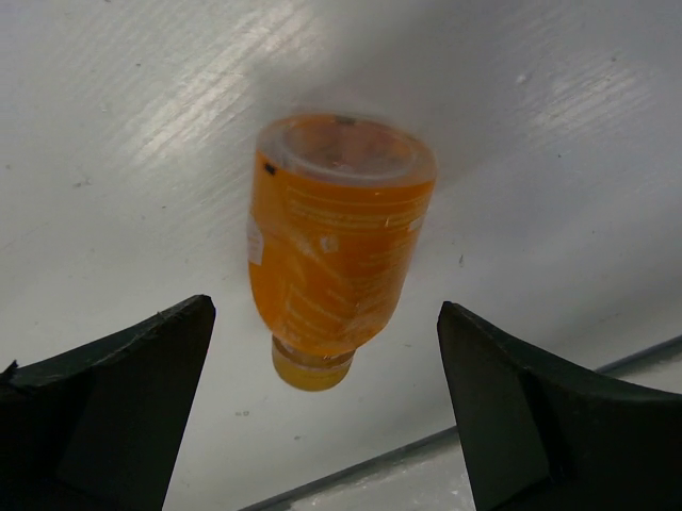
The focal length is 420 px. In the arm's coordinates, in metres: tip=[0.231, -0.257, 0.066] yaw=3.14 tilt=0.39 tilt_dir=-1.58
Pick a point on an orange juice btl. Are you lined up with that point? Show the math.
Orange juice btl: pixel (336, 250)
Where the gripper would land: (324, 306)
Offset right in the image ≈ 0.004 m
Offset up in the image ≈ 0.024 m
Image right, in the arm's axes = (cos(yaw), sin(yaw)) = (cos(3.14), sin(3.14)) = (-1.000, 0.002)
Image up, in the arm's axes = (-sin(yaw), cos(yaw)) = (-0.002, -1.000)
Move = offset right × image right + offset up × image up = 0.004 × (-1.000, 0.002) + 0.024 × (-0.002, -1.000) = (-0.004, -0.024) m
Goal = tip + move = (0.231, -0.257) + (-0.004, -0.024) = (0.227, -0.281) m
Length of the move = √((-0.004)² + (-0.024)²) = 0.024 m
Lined up (within 0.02 m)? 0.024 ≥ 0.02, so no
